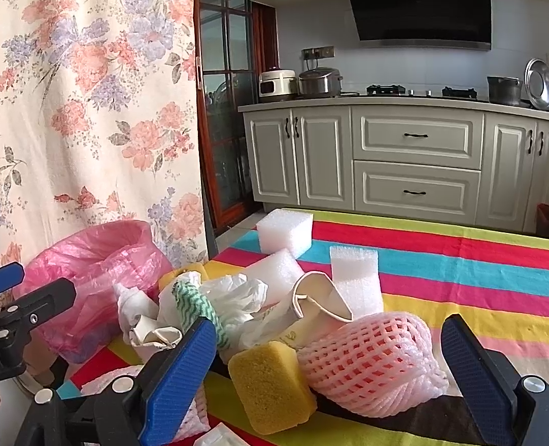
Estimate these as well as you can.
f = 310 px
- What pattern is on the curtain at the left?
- The curtain has a floral pattern.
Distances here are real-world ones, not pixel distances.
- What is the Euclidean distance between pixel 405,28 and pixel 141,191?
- Somewhere around 189.4 cm.
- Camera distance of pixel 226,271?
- Looks like 45.3 cm.
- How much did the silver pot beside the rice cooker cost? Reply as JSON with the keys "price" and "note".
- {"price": null, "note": "The price can't be told from the photo."}
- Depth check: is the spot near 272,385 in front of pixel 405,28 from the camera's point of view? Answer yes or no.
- Yes
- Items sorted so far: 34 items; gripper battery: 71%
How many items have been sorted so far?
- 34 items
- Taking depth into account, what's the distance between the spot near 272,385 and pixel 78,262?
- 46.8 cm or so.
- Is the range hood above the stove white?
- No, the range hood is black.
